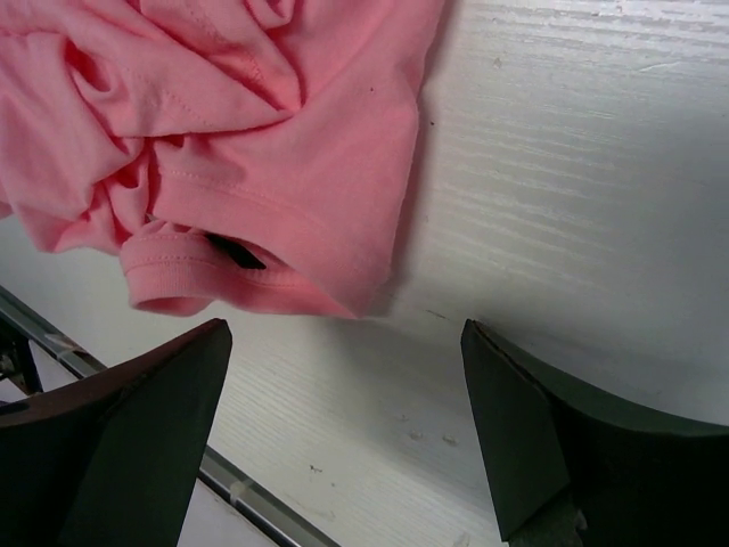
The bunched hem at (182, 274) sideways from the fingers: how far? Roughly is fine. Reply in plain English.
Probably 6 centimeters left.
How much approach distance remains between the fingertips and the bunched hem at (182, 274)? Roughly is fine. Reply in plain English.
The bunched hem at (182, 274) is 2 centimeters ahead.
